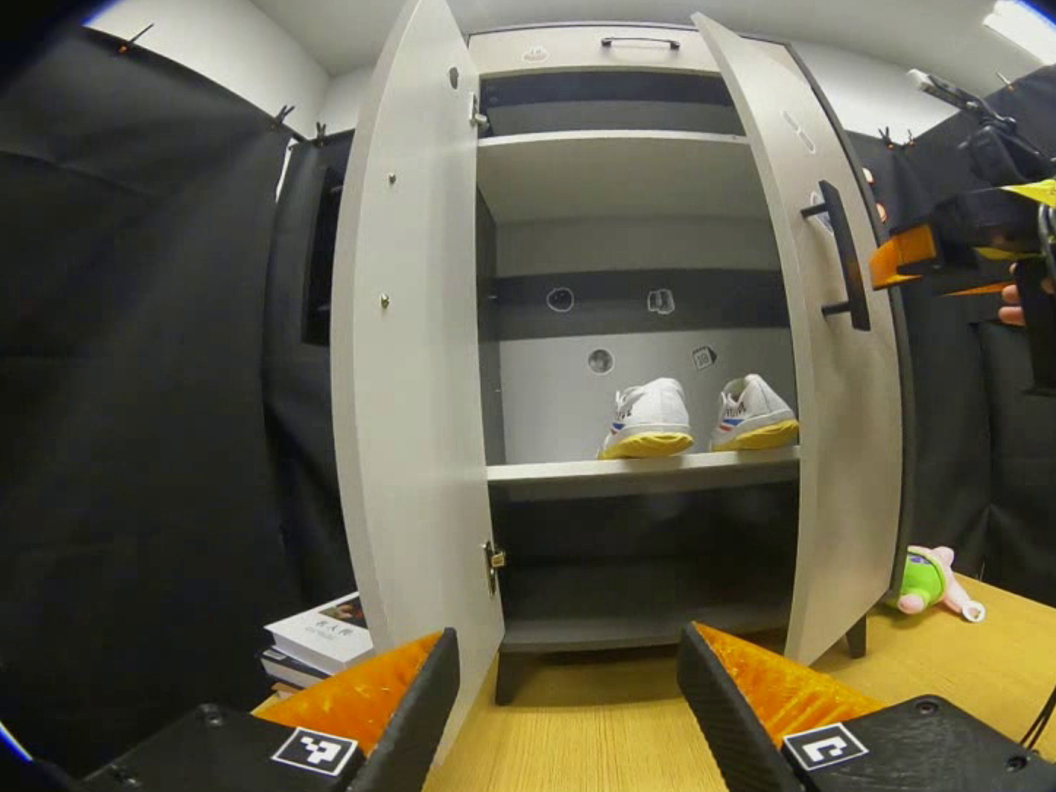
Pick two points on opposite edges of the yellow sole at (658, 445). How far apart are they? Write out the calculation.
True size ≈ 7.2 cm
Edges: (612, 445), (691, 445)
Apparent size = 691 − 612 = 79 px
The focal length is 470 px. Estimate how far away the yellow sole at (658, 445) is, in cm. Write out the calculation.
Depth = focal length × true size ÷ apparent size = 470 × 7.2 ÷ 79 = 42.8 cm
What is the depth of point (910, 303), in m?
0.865
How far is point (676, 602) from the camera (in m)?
0.475
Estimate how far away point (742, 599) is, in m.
0.463
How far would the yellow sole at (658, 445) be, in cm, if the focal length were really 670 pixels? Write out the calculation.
Depth = focal length × true size ÷ apparent size = 670 × 7.2 ÷ 79 = 61.1 cm
